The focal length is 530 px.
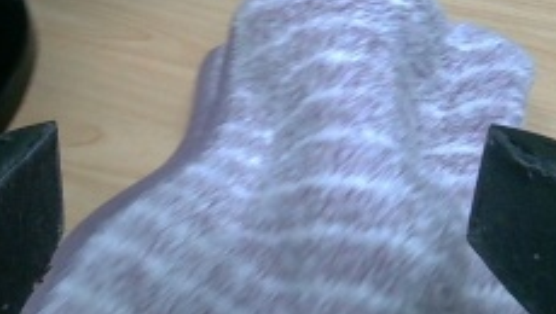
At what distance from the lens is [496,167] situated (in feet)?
0.306

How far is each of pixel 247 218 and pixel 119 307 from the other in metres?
0.039

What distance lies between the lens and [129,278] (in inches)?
4.70

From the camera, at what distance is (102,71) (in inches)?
8.92

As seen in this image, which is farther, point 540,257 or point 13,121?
point 13,121

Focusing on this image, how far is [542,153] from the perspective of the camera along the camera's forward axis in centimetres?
8.9

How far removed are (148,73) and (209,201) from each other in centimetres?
10.5

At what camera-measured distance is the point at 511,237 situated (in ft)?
0.295

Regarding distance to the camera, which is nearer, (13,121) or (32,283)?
(32,283)

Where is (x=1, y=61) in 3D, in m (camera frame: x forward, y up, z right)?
(0.212, 0.041, -0.119)

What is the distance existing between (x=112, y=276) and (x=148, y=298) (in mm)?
11

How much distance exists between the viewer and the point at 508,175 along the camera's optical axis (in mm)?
91

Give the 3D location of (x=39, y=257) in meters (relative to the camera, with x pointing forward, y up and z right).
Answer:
(0.084, -0.017, -0.040)

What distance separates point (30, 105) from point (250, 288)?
143mm

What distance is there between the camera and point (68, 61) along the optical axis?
0.759 ft

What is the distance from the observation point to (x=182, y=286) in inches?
4.72

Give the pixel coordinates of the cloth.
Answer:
[332,204]

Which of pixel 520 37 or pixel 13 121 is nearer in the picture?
pixel 13 121
